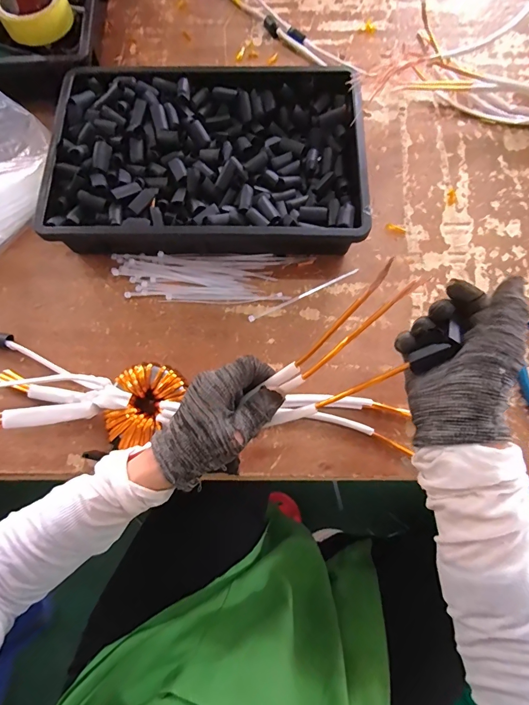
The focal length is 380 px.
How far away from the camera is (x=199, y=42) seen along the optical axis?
0.57 metres

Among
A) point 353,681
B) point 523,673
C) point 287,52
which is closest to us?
point 523,673

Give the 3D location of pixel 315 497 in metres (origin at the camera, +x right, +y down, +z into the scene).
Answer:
(0.152, 0.436, 1.130)

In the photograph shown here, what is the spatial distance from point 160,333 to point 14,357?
167mm

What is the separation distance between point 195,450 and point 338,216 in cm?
29.6

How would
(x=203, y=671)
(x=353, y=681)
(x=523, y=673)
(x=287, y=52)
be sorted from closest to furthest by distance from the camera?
(x=523, y=673)
(x=203, y=671)
(x=353, y=681)
(x=287, y=52)

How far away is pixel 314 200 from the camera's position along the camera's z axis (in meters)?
0.45

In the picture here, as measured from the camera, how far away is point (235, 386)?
314 mm

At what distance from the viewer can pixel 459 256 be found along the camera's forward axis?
0.47 m

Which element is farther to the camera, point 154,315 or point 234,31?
point 234,31

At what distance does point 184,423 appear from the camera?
31.1cm

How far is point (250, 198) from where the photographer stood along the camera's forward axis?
0.44 meters

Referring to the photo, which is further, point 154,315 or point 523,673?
point 154,315

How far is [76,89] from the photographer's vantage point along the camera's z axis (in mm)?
469

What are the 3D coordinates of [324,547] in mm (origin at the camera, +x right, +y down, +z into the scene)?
(121, 395, 760)

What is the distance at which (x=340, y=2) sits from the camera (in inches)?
23.49

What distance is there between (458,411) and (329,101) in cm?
44.0

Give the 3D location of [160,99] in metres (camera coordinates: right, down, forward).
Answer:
(-0.129, -0.316, 0.469)

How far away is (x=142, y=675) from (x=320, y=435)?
12.05 inches

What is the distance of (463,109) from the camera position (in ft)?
1.74

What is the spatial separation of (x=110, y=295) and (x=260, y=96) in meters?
0.32

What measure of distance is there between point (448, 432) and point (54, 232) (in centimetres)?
42.6
